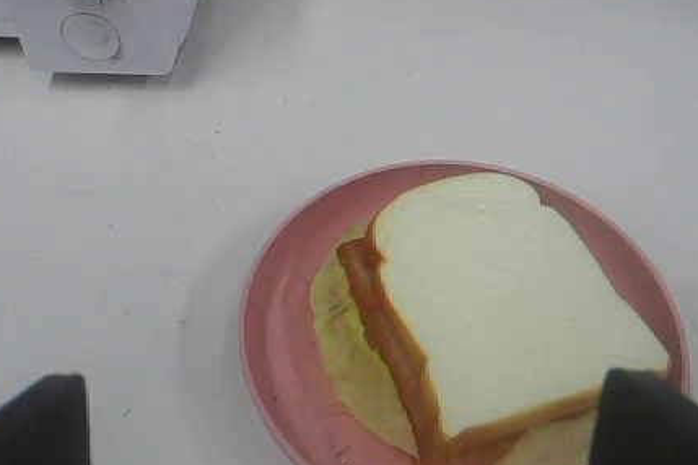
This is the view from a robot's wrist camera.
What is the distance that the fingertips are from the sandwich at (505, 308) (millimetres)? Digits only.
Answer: 255
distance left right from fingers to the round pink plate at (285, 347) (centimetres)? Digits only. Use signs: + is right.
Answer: -2.3
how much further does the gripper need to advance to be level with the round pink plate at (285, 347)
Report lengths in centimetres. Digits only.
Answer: 25.2
